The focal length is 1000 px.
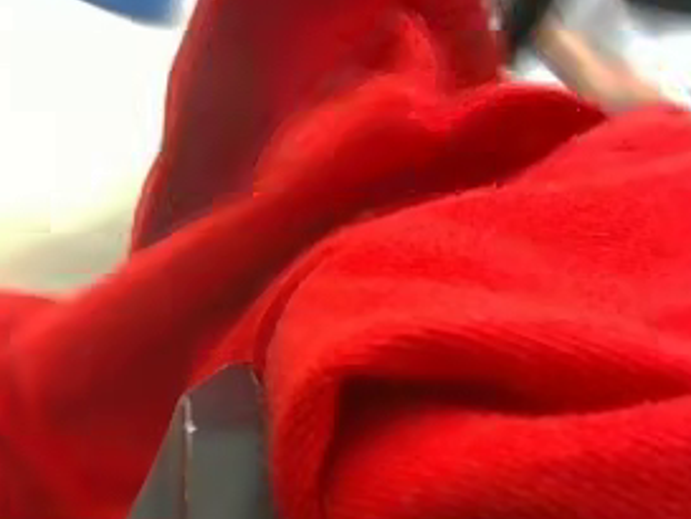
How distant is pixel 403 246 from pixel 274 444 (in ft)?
0.082

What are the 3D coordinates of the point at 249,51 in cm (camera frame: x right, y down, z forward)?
(-1.6, -3.3, 15.8)

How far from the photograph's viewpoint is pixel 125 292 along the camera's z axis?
0.138m

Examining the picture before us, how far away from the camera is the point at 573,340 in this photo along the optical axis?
6.5cm

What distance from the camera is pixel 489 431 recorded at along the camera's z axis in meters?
0.062

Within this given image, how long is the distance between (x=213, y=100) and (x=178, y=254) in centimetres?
4.3

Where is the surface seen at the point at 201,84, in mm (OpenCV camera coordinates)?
(-24, -29, 163)

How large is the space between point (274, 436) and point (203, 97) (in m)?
0.106

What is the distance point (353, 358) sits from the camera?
67 mm

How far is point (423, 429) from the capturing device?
6.4 cm

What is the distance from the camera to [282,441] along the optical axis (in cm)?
6.6

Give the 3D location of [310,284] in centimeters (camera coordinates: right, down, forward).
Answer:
(-0.3, 0.2, 8.9)

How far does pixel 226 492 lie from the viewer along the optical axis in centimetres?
6.6

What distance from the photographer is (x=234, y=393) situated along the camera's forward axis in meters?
0.078

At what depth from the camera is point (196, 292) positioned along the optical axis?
0.407ft
